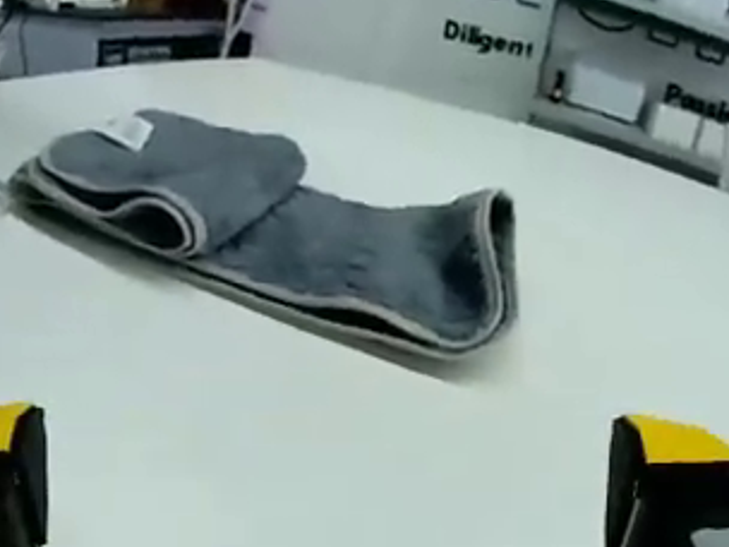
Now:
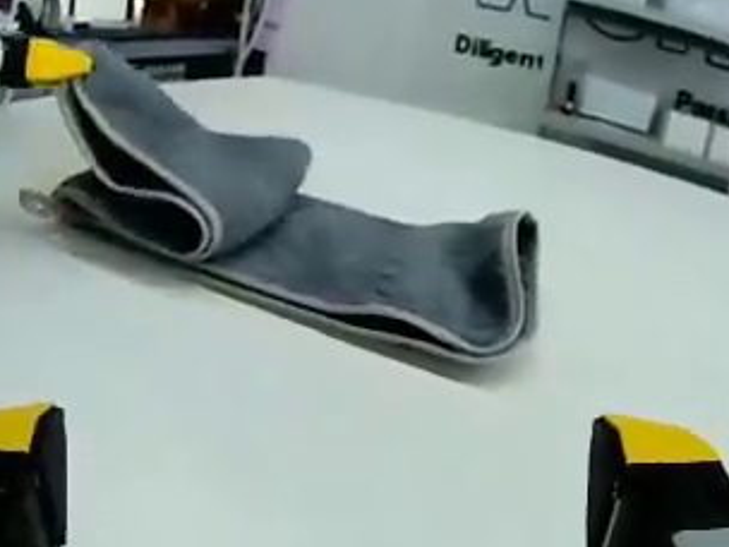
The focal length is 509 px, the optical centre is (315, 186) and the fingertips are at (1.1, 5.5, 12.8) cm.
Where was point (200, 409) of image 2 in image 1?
[174, 409]
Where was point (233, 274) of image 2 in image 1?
[204, 264]
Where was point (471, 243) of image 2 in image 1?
[443, 227]
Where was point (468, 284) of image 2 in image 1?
[442, 272]
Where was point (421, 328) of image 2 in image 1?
[392, 323]
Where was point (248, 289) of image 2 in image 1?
[218, 279]
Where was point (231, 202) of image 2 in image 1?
[213, 202]
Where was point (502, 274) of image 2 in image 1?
[477, 261]
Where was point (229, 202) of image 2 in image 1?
[211, 202]
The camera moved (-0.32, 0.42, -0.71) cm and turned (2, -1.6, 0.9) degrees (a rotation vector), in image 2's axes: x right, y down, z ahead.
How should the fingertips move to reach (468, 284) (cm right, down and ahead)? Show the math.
Match in image 1: (442, 272)
Lens distortion: too large to triangulate
Estimated depth ≈ 32.4 cm
Right of the camera ≈ 10.2 cm
Down from the camera ≈ 6.5 cm
From the fingertips = (right, down, depth) − fingertips = (10.2, 6.5, 32.4) − (1.1, 5.5, 12.8) = (9.1, 1.0, 19.6) cm
If I closed now, would that point be between the fingertips? no
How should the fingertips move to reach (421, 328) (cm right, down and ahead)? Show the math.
Match in image 1: (392, 323)
Lens distortion: too large to triangulate
Estimated depth ≈ 28.1 cm
Right of the camera ≈ 6.1 cm
Down from the camera ≈ 8.2 cm
From the fingertips = (right, down, depth) − fingertips = (6.1, 8.2, 28.1) − (1.1, 5.5, 12.8) = (5.0, 2.7, 15.3) cm
If I closed now, would that point be between the fingertips? no
